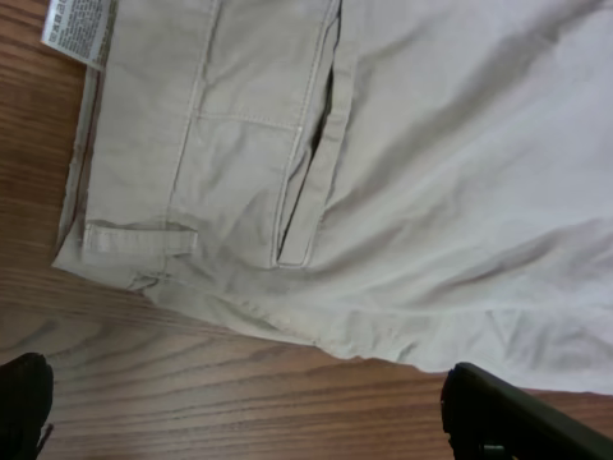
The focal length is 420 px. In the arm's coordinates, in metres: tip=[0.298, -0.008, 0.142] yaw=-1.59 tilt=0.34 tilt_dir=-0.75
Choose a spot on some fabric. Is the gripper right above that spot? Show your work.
Fabric: pixel (374, 164)
Where the gripper would land: (194, 251)
Gap right in the image ≈ 0.093 m
Gap up in the image ≈ 0.044 m
Image right, in the arm's axes = (cos(yaw), sin(yaw)) = (cos(-1.59), sin(-1.59)) = (-0.019, -1.000)
Image up, in the arm's axes = (-sin(yaw), cos(yaw)) = (1.000, -0.019)
Move = gap right × image right + gap up × image up = 0.093 × (-0.019, -1.000) + 0.044 × (1.000, -0.019) = (0.042, -0.094) m
New position = tip + move = (0.298, -0.008) + (0.042, -0.094) = (0.340, -0.102) m
Length of the move = √(0.042² + (-0.094)²) = 0.103 m
Lined up (within 0.02 m)? 0.103 ≥ 0.02, so no
